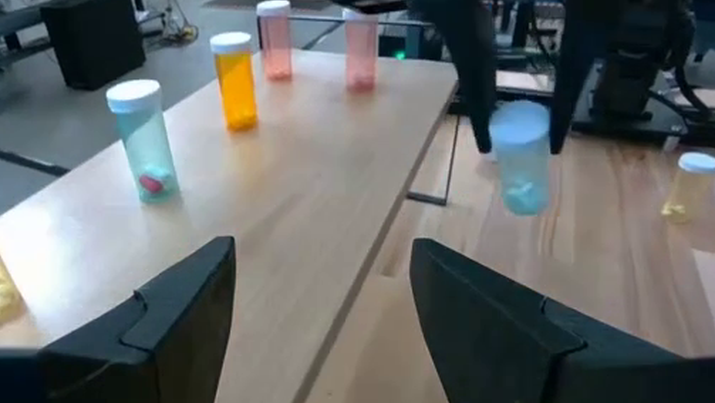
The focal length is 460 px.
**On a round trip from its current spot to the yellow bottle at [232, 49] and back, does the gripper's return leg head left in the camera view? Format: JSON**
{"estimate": "no"}

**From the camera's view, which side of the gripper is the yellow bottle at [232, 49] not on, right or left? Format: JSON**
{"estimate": "right"}

